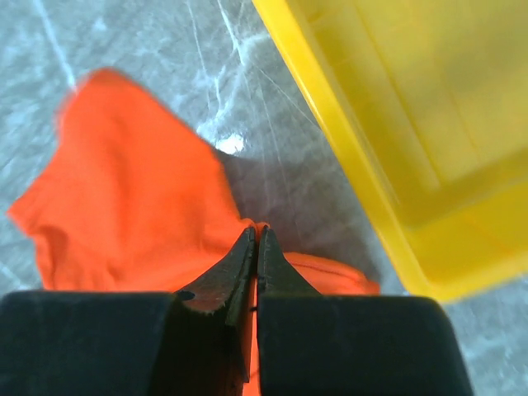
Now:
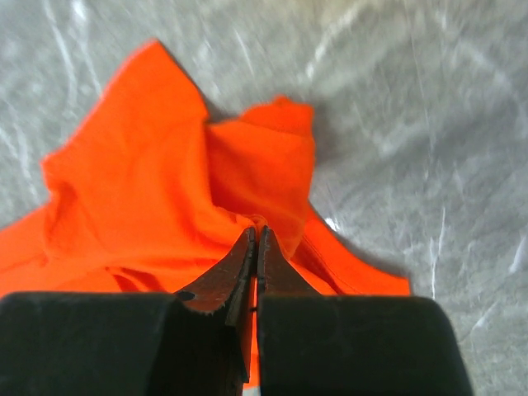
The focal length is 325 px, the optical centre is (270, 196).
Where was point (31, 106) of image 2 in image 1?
hidden
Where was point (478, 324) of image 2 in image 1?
out of view
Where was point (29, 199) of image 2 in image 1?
hidden
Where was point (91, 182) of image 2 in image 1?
hidden
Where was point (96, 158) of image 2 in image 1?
hidden
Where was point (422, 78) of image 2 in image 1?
[501, 309]
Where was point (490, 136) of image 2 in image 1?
out of view
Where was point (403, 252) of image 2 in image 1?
out of view
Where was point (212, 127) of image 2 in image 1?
hidden
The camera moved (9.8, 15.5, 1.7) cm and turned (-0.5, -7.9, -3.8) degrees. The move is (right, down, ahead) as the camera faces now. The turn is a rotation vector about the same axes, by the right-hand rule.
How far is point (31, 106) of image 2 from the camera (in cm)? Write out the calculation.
Match in image 1: hidden, so can't triangulate
Depth by eye ≈ 27.0 cm
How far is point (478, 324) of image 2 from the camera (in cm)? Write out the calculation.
Match in image 1: out of view, so can't triangulate
Depth by eye ≈ 21.3 cm
